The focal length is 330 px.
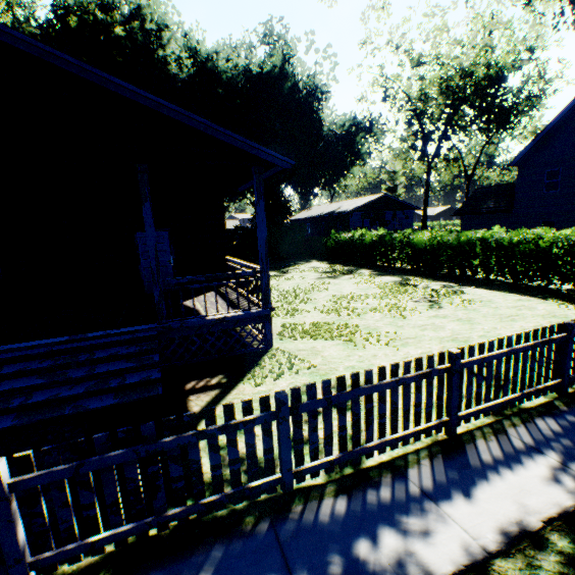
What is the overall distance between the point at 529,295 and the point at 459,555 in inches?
494

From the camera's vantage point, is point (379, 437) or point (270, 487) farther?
point (379, 437)

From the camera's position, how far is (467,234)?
16.0 m

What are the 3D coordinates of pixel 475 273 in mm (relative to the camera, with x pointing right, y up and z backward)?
(9204, 647, -15909)

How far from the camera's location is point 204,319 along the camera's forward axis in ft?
24.8

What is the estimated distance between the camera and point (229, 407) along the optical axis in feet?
11.0

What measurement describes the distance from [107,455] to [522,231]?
16.2m

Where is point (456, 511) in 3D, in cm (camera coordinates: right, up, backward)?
(174, -231, -330)

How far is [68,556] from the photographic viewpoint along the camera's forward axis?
116 inches

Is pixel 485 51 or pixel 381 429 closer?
pixel 381 429

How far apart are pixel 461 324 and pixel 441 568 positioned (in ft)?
25.6

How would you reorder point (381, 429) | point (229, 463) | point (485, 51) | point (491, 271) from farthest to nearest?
point (491, 271) > point (485, 51) > point (381, 429) > point (229, 463)

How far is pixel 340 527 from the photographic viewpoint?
3193 millimetres

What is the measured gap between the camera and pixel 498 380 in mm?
4877

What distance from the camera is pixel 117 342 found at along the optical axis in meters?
7.16

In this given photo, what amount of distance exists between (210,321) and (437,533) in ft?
19.0

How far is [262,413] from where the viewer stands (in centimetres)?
349

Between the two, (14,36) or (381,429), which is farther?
(14,36)

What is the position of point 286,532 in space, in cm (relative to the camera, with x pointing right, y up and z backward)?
(0, -243, -317)

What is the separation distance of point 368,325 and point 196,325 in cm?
511

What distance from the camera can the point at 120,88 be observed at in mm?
6005

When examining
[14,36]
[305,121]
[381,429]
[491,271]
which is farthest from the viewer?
[305,121]

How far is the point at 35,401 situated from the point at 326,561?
5425mm
